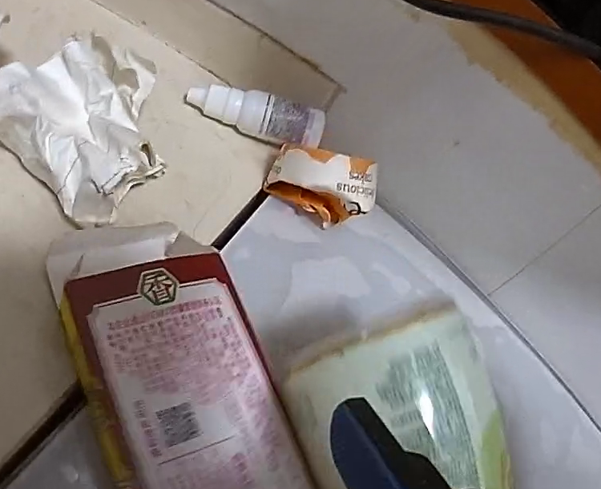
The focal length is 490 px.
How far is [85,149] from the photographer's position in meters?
0.174

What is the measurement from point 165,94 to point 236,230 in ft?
0.295

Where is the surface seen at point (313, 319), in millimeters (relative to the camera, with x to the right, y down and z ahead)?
(6, 33, 219)

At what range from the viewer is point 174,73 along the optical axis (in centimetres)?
26.9

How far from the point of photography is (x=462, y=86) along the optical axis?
0.806 ft

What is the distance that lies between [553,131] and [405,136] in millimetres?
87

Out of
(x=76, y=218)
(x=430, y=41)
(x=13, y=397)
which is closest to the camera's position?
(x=13, y=397)

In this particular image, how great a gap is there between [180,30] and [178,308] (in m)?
0.200

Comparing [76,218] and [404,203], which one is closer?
[76,218]

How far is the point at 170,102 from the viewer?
253 millimetres

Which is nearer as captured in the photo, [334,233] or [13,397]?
[13,397]

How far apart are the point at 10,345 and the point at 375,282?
174 millimetres

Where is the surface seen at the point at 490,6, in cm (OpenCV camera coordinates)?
(10.0, -11.2, 20.8)

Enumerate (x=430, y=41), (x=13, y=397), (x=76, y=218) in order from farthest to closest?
(x=430, y=41)
(x=76, y=218)
(x=13, y=397)

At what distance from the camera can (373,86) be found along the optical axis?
26.7cm

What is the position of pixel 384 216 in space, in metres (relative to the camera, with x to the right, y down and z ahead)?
(0.050, -0.016, 0.287)

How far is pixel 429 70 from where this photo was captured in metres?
0.249

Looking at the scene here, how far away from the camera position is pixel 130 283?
0.153m

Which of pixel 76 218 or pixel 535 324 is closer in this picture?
pixel 76 218

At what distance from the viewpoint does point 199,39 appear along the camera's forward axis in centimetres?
28.1

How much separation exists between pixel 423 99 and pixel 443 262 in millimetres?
97

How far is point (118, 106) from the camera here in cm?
18.9
